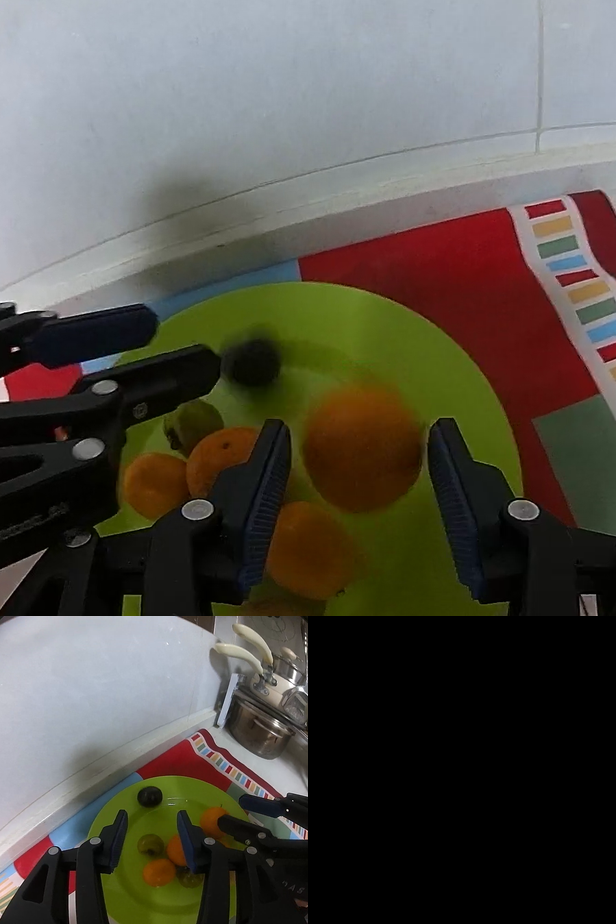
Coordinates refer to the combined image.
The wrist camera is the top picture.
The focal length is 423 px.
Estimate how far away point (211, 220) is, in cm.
22.6
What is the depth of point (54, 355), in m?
0.129
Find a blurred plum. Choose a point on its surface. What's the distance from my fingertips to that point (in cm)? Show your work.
Where the fingertips would meet: pixel (362, 433), depth ≈ 12.9 cm
Blurred plum: pixel (252, 360), depth ≈ 19.1 cm
Ahead = object depth - fingertip depth = 19.1 - 12.9 = 6.2 cm
Right of the fingertips ≈ -5.1 cm
Down from the fingertips ≈ -1.6 cm
Total distance = √(ahead² + right² + down²) = √(6.2² + (-5.1)² + (-1.6)²) = 8.2 cm
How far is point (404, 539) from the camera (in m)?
0.141
